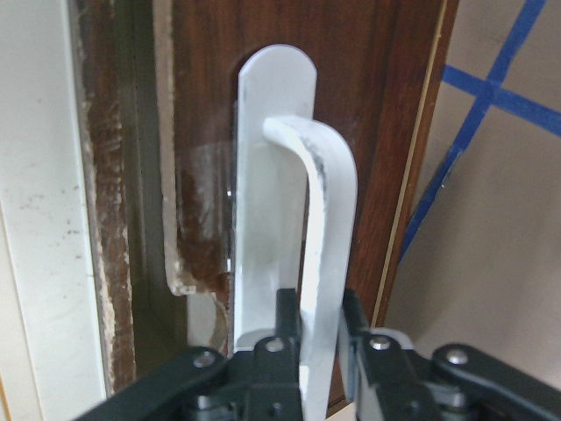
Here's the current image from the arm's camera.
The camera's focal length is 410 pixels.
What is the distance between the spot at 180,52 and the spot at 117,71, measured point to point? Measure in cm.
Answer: 3.8
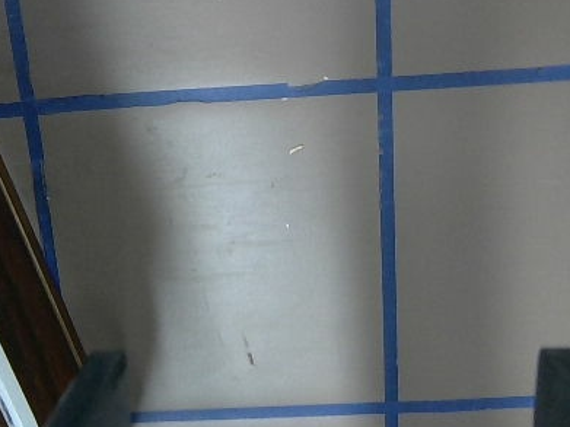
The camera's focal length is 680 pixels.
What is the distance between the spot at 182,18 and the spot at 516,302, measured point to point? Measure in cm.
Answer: 30.0
